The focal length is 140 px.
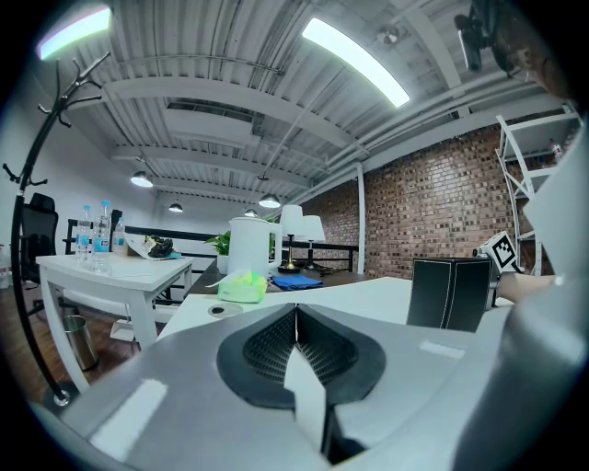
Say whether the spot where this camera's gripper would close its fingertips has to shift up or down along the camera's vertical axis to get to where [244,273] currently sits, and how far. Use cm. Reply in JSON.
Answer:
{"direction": "down", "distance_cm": 4.0}

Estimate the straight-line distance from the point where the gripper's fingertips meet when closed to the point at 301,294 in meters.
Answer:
0.284

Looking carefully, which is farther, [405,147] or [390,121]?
[405,147]

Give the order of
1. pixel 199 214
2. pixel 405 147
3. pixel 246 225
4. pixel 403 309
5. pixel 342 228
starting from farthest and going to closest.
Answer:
1. pixel 199 214
2. pixel 342 228
3. pixel 405 147
4. pixel 246 225
5. pixel 403 309

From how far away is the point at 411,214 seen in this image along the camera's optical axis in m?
1.662

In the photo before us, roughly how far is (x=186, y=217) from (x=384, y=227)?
5.626m

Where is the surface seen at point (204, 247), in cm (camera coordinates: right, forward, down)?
(-221.3, 305.4, 31.2)

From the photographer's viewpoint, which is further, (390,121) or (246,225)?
(390,121)

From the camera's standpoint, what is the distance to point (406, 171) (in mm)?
1733

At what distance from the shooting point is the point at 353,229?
8.634ft

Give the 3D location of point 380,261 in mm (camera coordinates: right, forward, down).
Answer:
(1402, 2055, 437)

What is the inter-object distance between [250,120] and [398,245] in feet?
10.021

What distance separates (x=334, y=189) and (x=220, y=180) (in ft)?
12.043

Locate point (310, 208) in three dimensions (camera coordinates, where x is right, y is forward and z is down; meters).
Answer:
(0.470, 4.151, -0.817)

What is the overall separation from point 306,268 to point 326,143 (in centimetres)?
276.3

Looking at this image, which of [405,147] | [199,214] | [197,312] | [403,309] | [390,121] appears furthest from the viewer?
[199,214]

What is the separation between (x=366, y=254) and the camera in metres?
2.324

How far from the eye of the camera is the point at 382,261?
2.026 meters

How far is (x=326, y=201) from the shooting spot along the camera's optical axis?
3.502 metres

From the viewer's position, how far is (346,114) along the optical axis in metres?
1.787

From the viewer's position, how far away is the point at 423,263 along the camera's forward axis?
0.177m

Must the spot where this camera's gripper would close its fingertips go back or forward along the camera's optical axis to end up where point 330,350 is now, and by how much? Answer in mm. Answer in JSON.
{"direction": "back", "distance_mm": 44}

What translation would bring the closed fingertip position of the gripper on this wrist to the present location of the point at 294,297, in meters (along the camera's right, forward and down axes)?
(-0.008, 0.238, 0.111)

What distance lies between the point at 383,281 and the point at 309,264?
0.510 meters

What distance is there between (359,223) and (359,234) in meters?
0.215

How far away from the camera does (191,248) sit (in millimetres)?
2912

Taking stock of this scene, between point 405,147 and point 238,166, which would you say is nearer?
point 405,147
